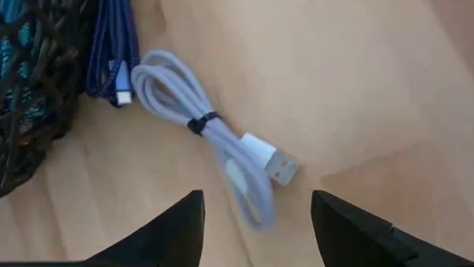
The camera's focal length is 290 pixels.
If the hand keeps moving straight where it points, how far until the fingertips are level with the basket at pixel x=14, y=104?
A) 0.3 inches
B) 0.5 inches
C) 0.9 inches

C

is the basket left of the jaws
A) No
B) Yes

B

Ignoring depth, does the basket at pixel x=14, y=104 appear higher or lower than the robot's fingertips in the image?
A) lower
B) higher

B

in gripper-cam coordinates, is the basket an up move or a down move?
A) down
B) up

B

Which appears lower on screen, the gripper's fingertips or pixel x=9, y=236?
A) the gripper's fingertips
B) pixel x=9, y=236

B

